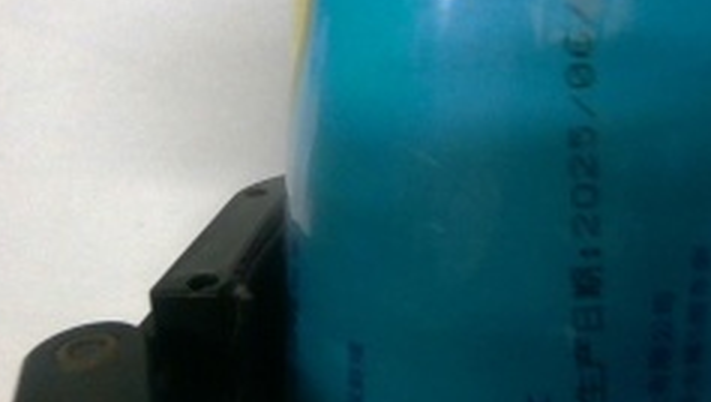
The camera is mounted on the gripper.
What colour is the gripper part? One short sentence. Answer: The gripper part is black.
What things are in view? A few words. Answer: printed glossy object, black gripper part, pale background
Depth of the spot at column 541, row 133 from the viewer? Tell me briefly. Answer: Its depth is about 5.4 cm.
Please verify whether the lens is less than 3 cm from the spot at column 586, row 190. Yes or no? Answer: No.
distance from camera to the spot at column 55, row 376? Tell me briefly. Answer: Maybe 6.6 cm.
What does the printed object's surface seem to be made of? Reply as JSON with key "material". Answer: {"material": "plastic"}
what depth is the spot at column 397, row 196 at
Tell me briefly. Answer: Close to 6.0 cm.
